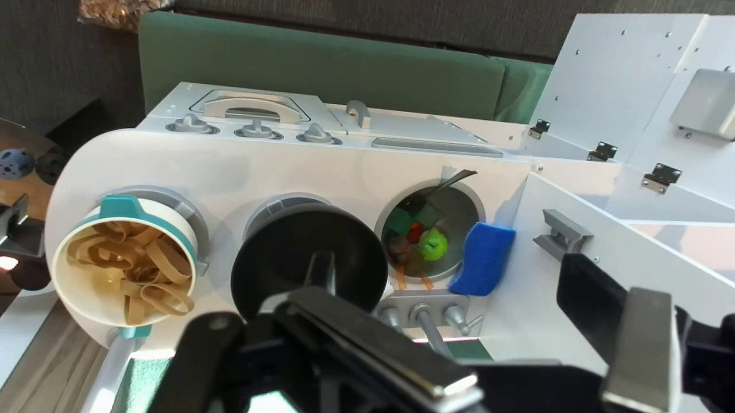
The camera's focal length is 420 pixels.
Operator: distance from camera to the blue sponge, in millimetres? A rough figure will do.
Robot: 594 millimetres.
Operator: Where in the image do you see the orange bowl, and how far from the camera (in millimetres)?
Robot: No orange bowl in this image.
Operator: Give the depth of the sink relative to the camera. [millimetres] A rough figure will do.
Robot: 600 millimetres.
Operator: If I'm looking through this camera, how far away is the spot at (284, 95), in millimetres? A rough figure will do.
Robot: 789 millimetres.
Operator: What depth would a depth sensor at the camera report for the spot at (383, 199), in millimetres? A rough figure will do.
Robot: 535 millimetres.
